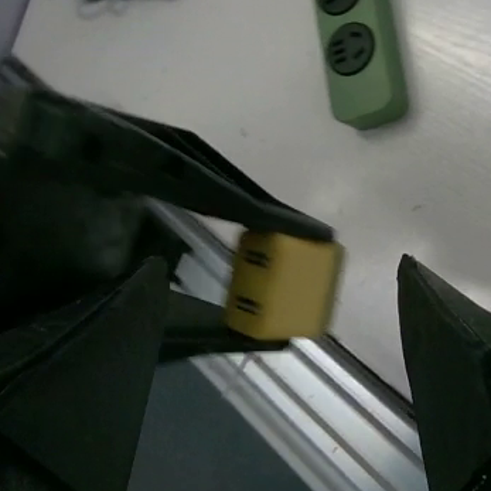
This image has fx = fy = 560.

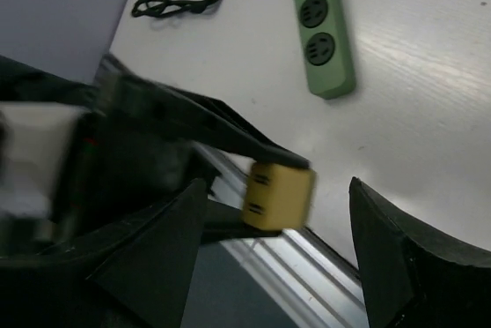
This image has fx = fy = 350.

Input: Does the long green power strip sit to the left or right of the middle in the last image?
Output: right
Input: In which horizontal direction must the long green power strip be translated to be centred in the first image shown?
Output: left
